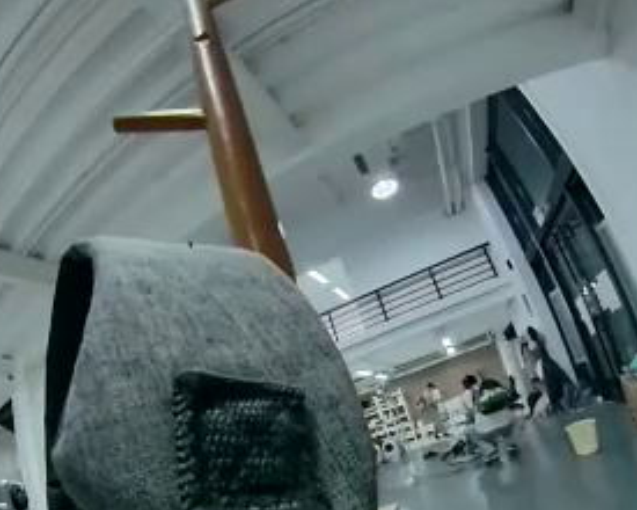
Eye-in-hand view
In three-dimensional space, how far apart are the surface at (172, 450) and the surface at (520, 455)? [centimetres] 383.7 centimetres
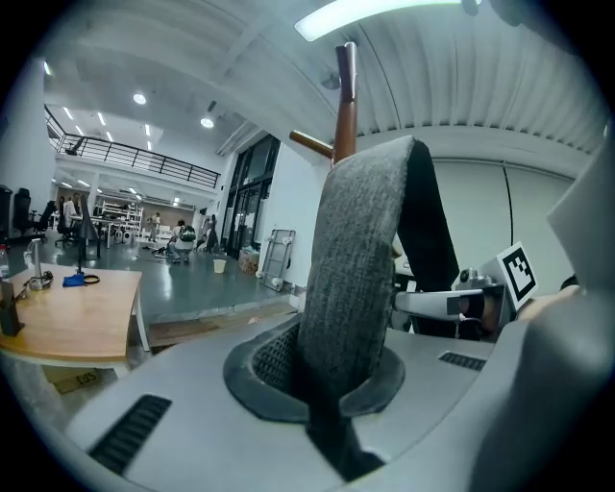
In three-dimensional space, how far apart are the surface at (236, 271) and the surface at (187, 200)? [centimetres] 388.9 centimetres
